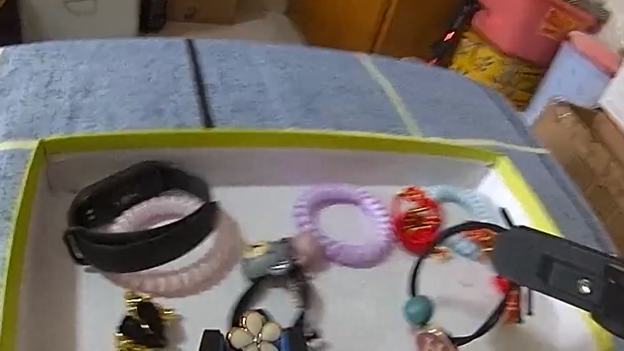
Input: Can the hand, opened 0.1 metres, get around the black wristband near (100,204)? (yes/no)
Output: yes
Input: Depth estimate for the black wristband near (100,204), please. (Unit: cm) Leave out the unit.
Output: 17.3
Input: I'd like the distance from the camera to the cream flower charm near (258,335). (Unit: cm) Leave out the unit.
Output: 11.7
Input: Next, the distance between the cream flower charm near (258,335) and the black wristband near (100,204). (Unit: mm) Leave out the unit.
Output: 97
